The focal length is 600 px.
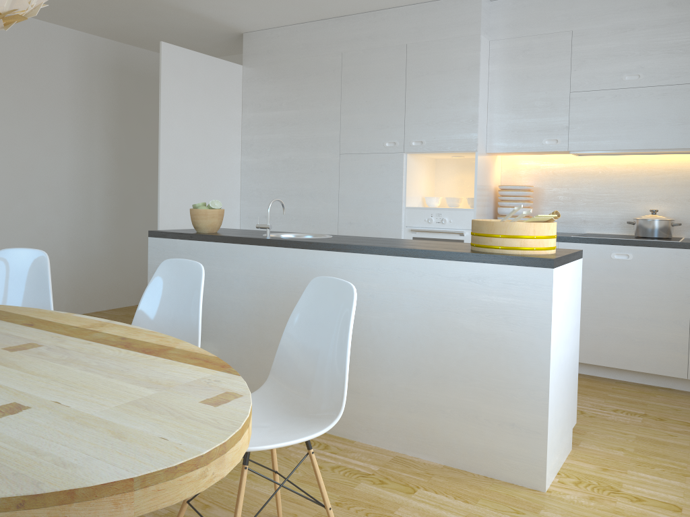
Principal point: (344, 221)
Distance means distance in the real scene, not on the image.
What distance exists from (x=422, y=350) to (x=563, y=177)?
2551mm

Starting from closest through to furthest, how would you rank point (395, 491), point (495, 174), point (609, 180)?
point (395, 491), point (609, 180), point (495, 174)

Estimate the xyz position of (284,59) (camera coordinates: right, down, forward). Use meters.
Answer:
(-0.54, -1.44, 5.32)

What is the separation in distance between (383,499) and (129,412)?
57.0 inches

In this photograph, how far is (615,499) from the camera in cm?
237

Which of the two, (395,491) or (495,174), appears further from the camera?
(495,174)

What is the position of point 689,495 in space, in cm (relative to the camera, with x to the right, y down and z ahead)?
(140, 111, 242)

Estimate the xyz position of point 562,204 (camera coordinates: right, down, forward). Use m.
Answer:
(1.70, -0.12, 4.65)

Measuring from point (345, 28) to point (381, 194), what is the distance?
1433mm

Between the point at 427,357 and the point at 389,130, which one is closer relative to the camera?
the point at 427,357

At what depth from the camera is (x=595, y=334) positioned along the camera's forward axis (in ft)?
13.1

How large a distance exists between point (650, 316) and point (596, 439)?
1.19 metres

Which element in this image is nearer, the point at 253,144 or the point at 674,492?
the point at 674,492

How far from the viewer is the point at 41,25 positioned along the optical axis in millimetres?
5321

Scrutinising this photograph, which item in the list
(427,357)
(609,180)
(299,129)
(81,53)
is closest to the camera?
(427,357)

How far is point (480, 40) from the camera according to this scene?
4376mm

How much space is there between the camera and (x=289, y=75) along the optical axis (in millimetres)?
5298

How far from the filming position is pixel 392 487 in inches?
95.4

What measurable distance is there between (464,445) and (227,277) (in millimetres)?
1526

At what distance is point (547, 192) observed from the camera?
4708 millimetres

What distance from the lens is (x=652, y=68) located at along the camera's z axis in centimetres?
396

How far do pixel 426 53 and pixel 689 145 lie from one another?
1.94m

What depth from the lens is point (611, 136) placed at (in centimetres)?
410
